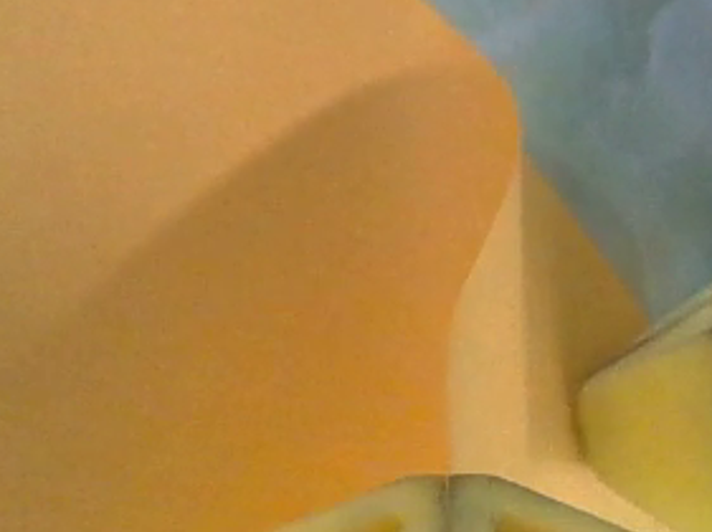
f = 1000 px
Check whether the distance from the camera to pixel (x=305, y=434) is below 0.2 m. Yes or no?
yes
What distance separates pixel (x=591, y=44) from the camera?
159 mm, roughly.
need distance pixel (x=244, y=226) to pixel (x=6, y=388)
Close to 33 mm.
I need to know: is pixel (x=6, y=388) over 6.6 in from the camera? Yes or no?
no
